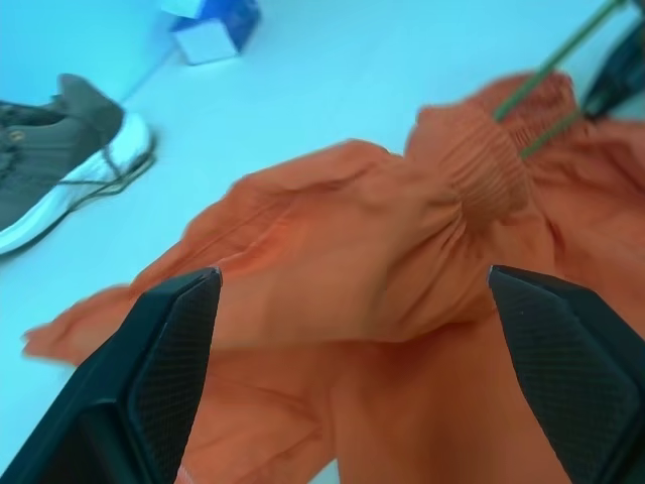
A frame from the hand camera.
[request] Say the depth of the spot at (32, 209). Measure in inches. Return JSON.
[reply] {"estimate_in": 17.5}
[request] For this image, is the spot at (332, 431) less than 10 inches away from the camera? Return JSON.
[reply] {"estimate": true}
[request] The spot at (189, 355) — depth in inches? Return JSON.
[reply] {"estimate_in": 3.2}
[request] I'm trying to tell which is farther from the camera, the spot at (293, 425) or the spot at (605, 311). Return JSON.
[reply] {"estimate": "spot at (293, 425)"}
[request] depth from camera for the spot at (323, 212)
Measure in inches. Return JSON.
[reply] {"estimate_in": 7.6}
